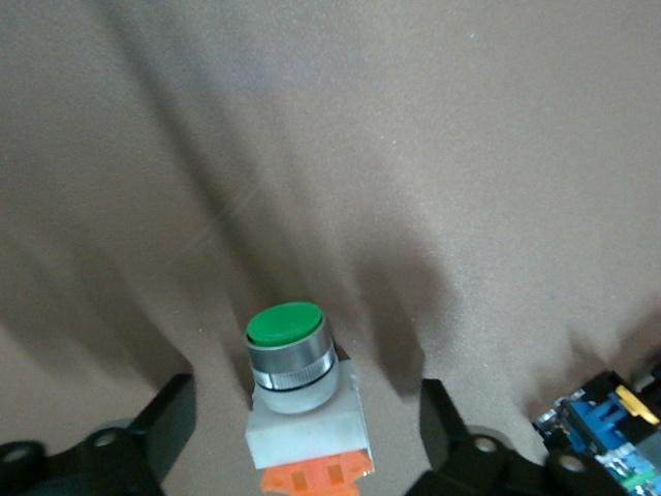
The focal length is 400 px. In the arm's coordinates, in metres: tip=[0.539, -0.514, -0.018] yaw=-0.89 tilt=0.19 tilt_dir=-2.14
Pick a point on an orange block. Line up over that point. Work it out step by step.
Orange block: at (328, 475)
Where the gripper would land: (308, 403)
Offset right in the picture ≈ 0.006 m
Offset up in the picture ≈ 0.001 m
Picture right, in the arm's axes = (cos(yaw), sin(yaw)) = (cos(-0.89), sin(-0.89)) = (0.629, -0.777)
Picture up, in the arm's axes = (-sin(yaw), cos(yaw)) = (0.777, 0.629)
Move = offset right × picture right + offset up × picture up = 0.006 × (0.629, -0.777) + 0.001 × (0.777, 0.629) = (0.005, -0.004) m
Target = tip + move = (0.539, -0.514) + (0.005, -0.004) = (0.544, -0.518) m
Length of the move = √(0.005² + (-0.004)²) = 0.006 m
Lined up before the move (within 0.02 m)? 0.006 < 0.02, so yes
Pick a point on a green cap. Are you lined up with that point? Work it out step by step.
Green cap: at (283, 324)
Where the gripper would land: (308, 403)
Offset right in the picture ≈ -0.006 m
Offset up in the picture ≈ 0.050 m
Picture right, in the arm's axes = (cos(yaw), sin(yaw)) = (cos(-0.89), sin(-0.89)) = (0.629, -0.777)
Picture up, in the arm's axes = (-sin(yaw), cos(yaw)) = (0.777, 0.629)
Move = offset right × picture right + offset up × picture up = -0.006 × (0.629, -0.777) + 0.050 × (0.777, 0.629) = (0.035, 0.036) m
Target = tip + move = (0.539, -0.514) + (0.035, 0.036) = (0.574, -0.478) m
Length of the move = √(0.035² + 0.036²) = 0.050 m
Lined up (within 0.02 m)? 0.050 ≥ 0.02, so no
